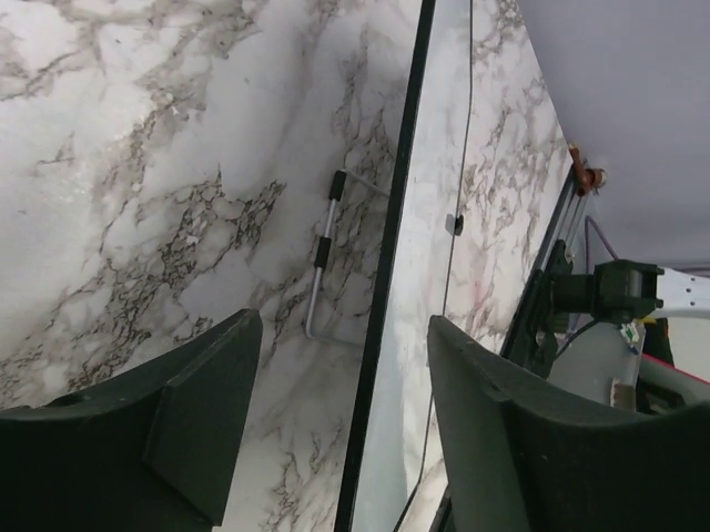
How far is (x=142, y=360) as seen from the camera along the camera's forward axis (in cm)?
26.9

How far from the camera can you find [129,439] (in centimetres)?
6.9

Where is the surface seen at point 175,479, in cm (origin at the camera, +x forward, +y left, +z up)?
(8.6, 3.6, -4.2)

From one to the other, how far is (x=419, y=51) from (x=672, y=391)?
1.303 meters

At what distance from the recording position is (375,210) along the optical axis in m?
0.424

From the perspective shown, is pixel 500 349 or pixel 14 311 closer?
pixel 14 311

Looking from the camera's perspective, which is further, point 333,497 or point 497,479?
point 333,497

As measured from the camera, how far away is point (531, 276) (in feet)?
2.212

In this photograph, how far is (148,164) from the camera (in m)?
0.275

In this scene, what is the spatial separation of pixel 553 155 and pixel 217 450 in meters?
0.775

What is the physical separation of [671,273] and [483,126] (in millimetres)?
326

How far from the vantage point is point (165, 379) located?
89 mm

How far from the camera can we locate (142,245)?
27.2 centimetres

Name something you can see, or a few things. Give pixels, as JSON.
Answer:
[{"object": "wire stand", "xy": [323, 253]}]

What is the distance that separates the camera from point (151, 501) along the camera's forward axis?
0.252 feet

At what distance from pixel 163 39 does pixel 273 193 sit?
0.410 ft

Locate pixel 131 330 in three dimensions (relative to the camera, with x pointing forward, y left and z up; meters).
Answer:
(0.265, 0.139, -0.037)

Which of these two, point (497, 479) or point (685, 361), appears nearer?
point (497, 479)
